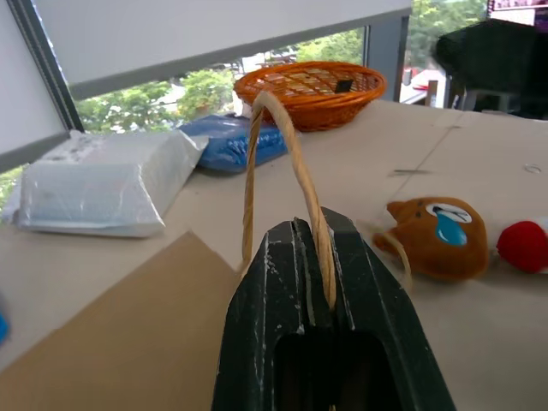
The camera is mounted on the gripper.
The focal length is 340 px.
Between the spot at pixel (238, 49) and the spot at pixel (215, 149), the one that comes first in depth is the spot at pixel (215, 149).
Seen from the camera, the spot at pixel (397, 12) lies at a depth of 50.0 inches.
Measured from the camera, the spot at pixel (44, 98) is 22.3 inches away.
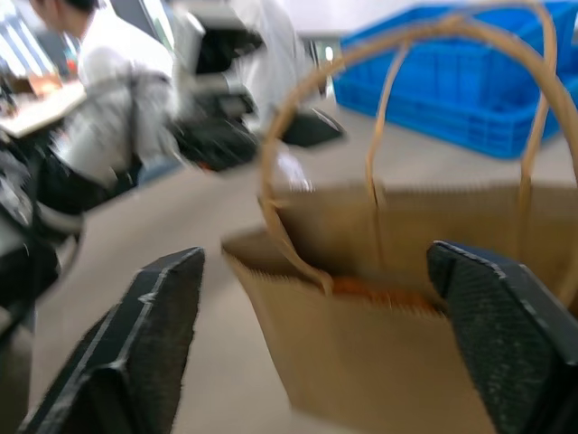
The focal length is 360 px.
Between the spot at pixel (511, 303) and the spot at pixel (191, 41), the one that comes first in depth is the spot at pixel (511, 303).
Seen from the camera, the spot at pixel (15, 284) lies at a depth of 11.8 inches.
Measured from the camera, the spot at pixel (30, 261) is 11.9 inches away.
